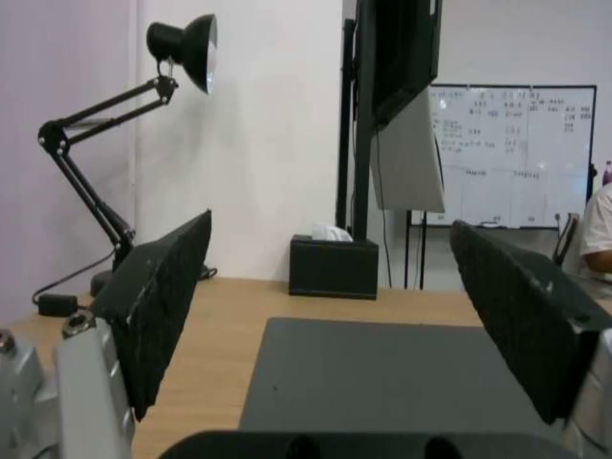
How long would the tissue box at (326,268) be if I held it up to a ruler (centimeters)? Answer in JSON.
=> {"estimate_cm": 19.7}
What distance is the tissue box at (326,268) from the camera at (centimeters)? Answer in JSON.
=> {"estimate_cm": 70.0}
